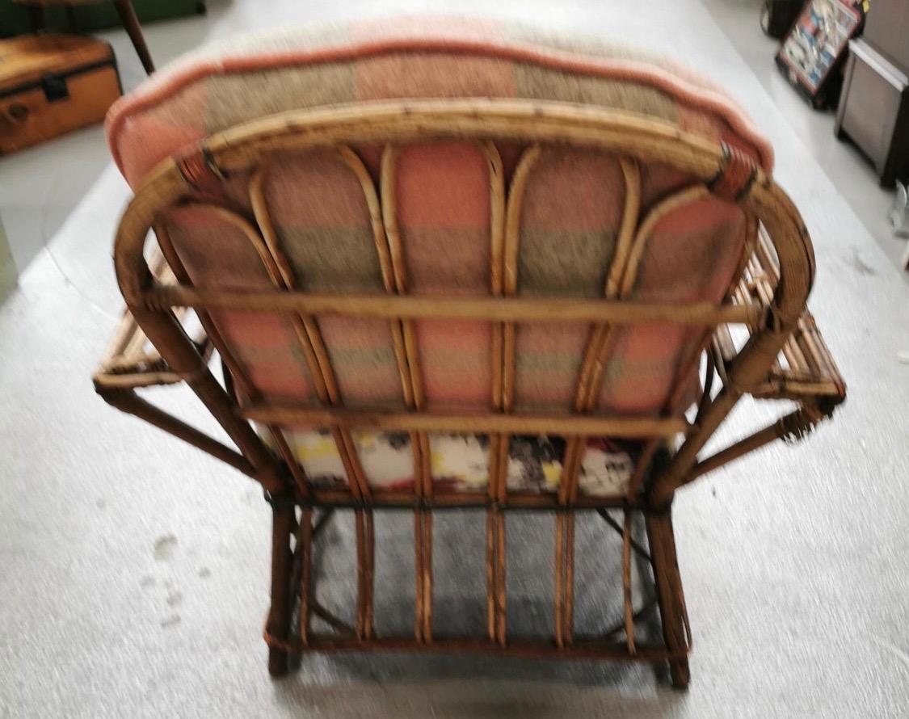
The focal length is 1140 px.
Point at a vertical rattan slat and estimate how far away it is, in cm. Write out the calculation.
Pixel: (509, 377)
Endpoints: (498, 643), (528, 148)
Size in pixels = sqrt((528 - 498)**2 + (643 - 148)**2) = 496 px
Real size ~ 50.4 cm
Distance = focal length * real size / size in pixels = 1140 * 50.4 / 496 = 115.8 cm
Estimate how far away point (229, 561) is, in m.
1.803
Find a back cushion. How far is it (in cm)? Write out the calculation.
Pixel: (444, 209)
Endpoints: (117, 159), (740, 254)
Size in pixels = sqrt((740 - 117)**2 + (254 - 159)**2) = 630 px
Real size ~ 56.6 cm
Distance = focal length * real size / size in pixels = 1140 * 56.6 / 630 = 102.4 cm
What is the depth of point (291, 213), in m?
1.039
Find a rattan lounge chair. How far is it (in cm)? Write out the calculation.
Pixel: (460, 304)
Endpoints: (128, 212), (836, 403)
Size in pixels = sqrt((836 - 128)**2 + (403 - 212)**2) = 733 px
Real size ~ 70.6 cm
Distance = focal length * real size / size in pixels = 1140 * 70.6 / 733 = 109.8 cm
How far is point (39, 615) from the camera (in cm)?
173.7
